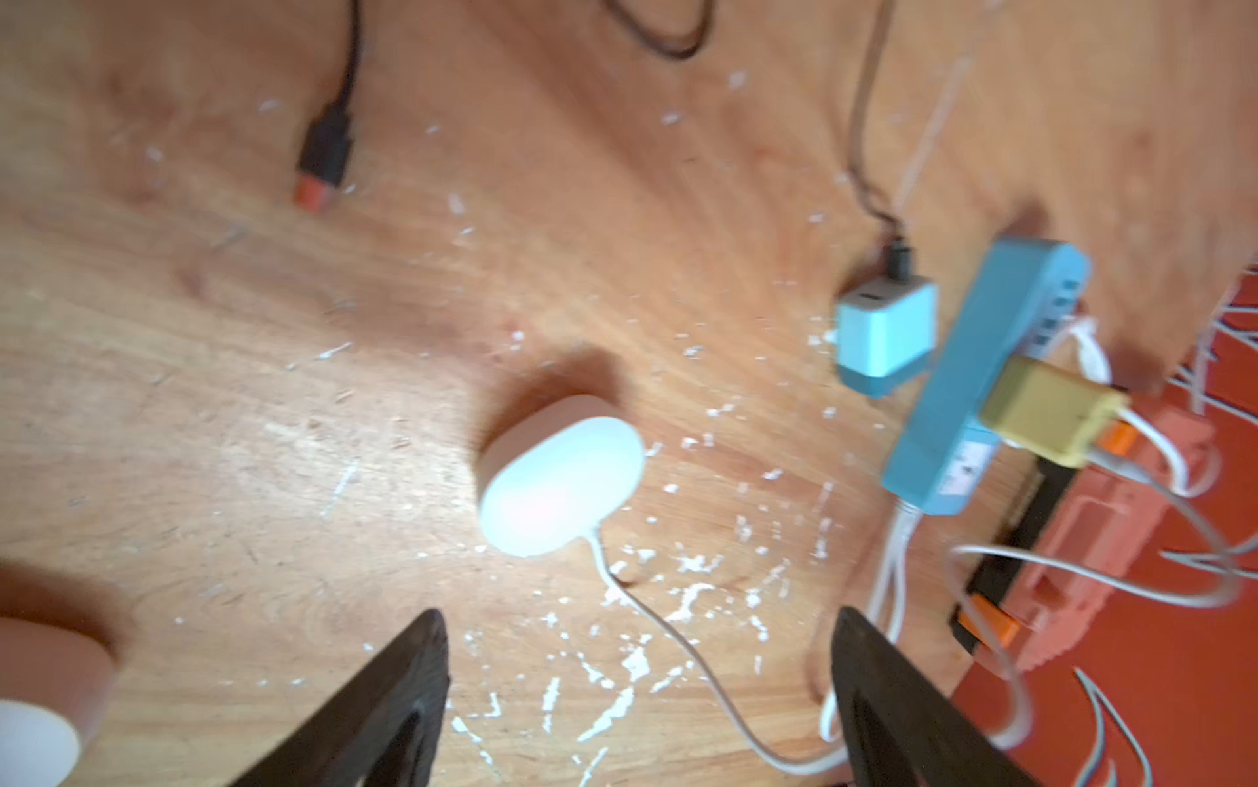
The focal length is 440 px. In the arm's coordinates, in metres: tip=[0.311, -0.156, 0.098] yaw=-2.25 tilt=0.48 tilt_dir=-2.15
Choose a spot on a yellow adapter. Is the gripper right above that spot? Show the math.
Yellow adapter: at (1050, 411)
Spot straight below the gripper: (551, 474)
Error right in the image ≈ 0.248 m
Error up in the image ≈ -0.021 m, after correcting for the viewing angle (in raw pixels, the point is above the landing spot)
Image right, in the arm's axes = (cos(yaw), sin(yaw)) = (cos(-2.25), sin(-2.25)) = (-0.628, -0.778)
Image up, in the arm's axes = (-sin(yaw), cos(yaw)) = (0.778, -0.628)
Move = error right · image right + error up · image up = 0.248 · (-0.628, -0.778) + (-0.021) · (0.778, -0.628) = (-0.172, -0.180) m
Target = tip + move = (0.311, -0.156) + (-0.172, -0.180) = (0.139, -0.336) m
Length of the move = √((-0.172)² + (-0.180)²) = 0.249 m
Lined up (within 0.02 m)? 0.249 ≥ 0.02, so no
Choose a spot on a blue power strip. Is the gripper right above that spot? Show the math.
Blue power strip: at (1032, 277)
Spot straight below the gripper: (551, 474)
Error right in the image ≈ 0.269 m
Error up in the image ≈ 0.035 m
Image right, in the arm's axes = (cos(yaw), sin(yaw)) = (cos(-2.25), sin(-2.25)) = (-0.628, -0.778)
Image up, in the arm's axes = (-sin(yaw), cos(yaw)) = (0.778, -0.628)
Move = error right · image right + error up · image up = 0.269 · (-0.628, -0.778) + 0.035 · (0.778, -0.628) = (-0.142, -0.231) m
Target = tip + move = (0.311, -0.156) + (-0.142, -0.231) = (0.169, -0.387) m
Length of the move = √((-0.142)² + (-0.231)²) = 0.271 m
Lined up (within 0.02 m)? 0.271 ≥ 0.02, so no
